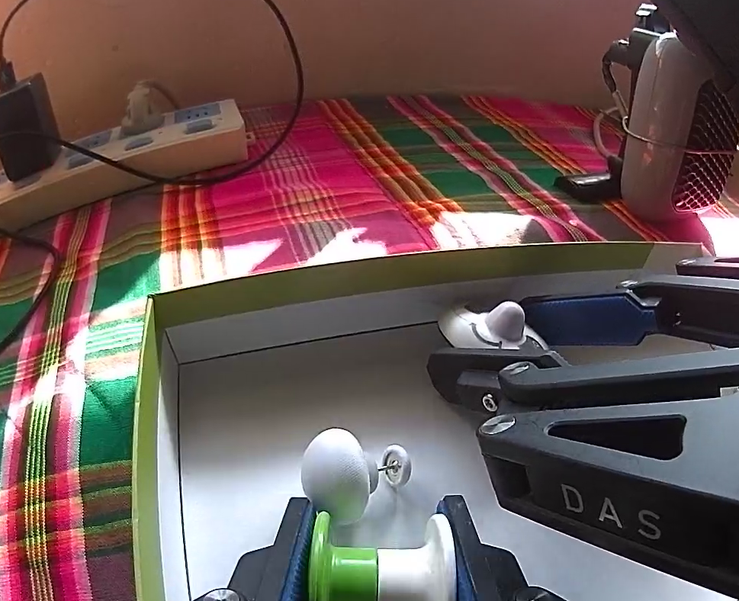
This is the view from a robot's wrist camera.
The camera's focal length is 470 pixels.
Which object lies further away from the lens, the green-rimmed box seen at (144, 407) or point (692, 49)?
Seen from the camera, of the green-rimmed box seen at (144, 407) and point (692, 49) the further one is point (692, 49).
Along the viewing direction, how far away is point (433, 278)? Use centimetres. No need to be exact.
In camera coordinates, point (433, 278) has a depth of 17cm.
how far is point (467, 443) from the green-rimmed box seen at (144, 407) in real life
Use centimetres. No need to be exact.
distance from the green-rimmed box seen at (144, 407) to point (467, 443) is roughly 10cm
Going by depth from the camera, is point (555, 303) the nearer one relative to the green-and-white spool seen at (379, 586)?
No.
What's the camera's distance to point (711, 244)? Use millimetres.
Point (711, 244) lies at roughly 273mm from the camera.
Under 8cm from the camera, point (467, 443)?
No.
